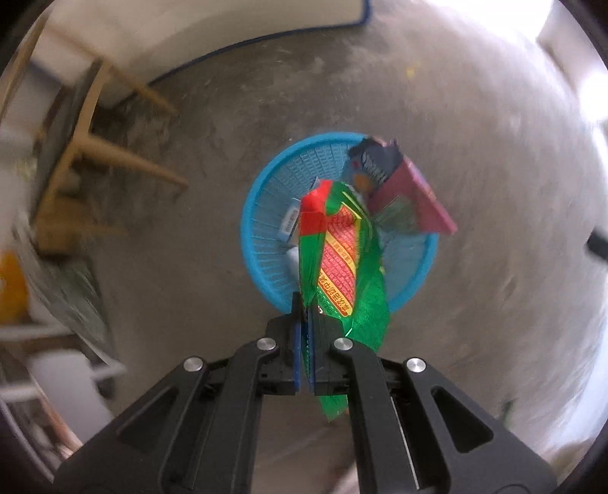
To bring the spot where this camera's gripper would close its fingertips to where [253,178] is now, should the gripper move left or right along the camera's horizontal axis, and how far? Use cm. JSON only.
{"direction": "left", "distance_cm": 13.3}

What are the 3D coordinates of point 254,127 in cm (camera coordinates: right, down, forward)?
(-14.1, -31.7, 58.6)

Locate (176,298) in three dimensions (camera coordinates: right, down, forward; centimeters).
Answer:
(-38.5, 16.7, 60.9)

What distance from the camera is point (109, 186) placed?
0.753 metres

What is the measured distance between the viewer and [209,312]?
577mm

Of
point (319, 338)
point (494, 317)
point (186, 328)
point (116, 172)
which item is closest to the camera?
point (319, 338)

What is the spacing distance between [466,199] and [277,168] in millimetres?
435

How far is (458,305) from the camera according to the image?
0.440m

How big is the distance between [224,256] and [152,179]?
1.406 ft

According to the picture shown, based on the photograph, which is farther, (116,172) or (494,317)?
(116,172)

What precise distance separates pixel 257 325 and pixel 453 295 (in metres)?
0.472

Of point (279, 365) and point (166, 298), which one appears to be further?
point (166, 298)

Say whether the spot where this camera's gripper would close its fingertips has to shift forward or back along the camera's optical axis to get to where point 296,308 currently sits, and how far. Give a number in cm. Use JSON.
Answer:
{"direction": "back", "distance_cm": 2.3}

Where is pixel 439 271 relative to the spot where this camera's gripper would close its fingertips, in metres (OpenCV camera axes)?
(0.298, 0.030, 0.326)

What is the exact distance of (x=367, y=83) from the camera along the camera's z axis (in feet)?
1.708

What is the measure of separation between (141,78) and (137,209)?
0.677 m

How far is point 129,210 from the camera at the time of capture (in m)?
0.694

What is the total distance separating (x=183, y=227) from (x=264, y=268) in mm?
427

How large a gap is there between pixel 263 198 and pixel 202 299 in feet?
1.312

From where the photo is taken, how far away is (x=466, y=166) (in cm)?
45.0

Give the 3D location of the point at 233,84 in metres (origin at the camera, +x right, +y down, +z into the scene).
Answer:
(-0.239, -0.522, 0.623)

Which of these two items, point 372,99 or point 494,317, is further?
point 372,99

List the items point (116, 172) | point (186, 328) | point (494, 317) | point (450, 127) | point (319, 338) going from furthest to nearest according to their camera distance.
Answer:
point (116, 172) > point (186, 328) > point (450, 127) > point (494, 317) > point (319, 338)

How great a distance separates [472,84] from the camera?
1.460 ft

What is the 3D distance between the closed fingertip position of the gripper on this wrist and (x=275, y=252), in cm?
23.4

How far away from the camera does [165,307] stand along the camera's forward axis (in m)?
0.620

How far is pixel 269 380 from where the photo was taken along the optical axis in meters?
0.063
